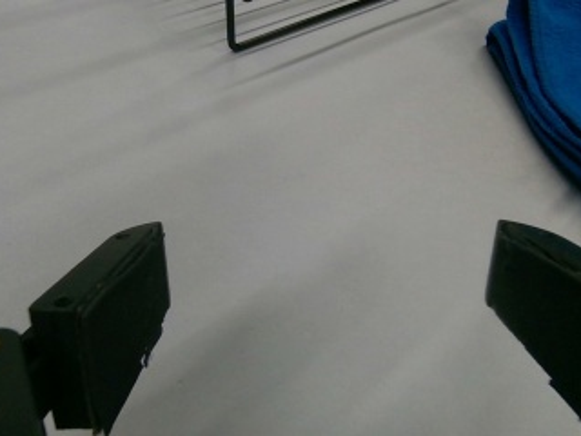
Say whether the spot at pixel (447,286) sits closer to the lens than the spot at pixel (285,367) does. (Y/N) N
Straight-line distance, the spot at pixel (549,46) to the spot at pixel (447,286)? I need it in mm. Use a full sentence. The actual distance between the spot at pixel (549,46) and the spot at pixel (447,286) is close to 169 millimeters.
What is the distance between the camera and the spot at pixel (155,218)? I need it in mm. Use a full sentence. The camera's distance to the spot at pixel (155,218) comes out to 159 millimeters.
